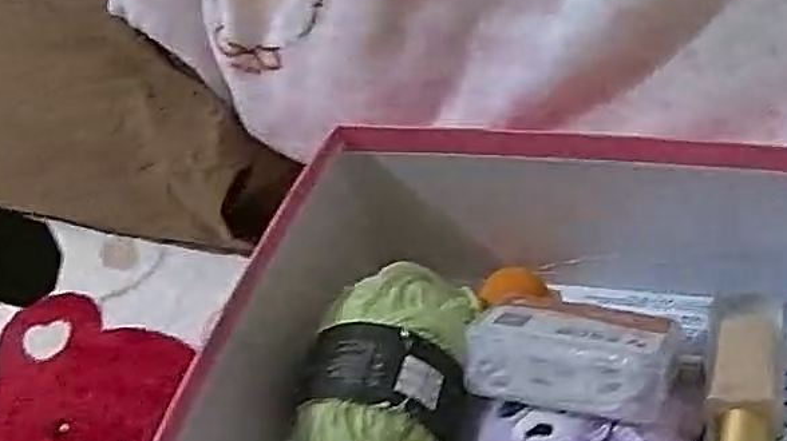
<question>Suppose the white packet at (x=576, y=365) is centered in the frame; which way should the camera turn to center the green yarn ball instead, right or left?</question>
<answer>Left.</answer>
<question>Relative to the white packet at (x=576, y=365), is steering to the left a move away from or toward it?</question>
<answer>Away from.</answer>
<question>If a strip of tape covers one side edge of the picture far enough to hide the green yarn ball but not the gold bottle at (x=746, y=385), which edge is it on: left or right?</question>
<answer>Left.</answer>
